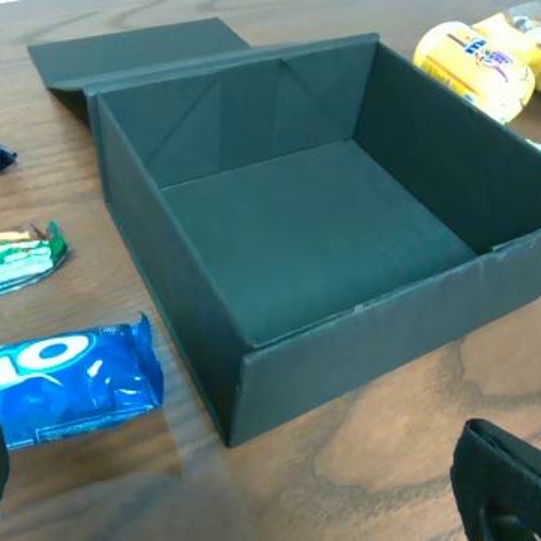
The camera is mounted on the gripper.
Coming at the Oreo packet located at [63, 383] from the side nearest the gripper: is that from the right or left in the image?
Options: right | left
right

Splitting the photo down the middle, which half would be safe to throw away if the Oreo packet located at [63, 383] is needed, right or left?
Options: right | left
right

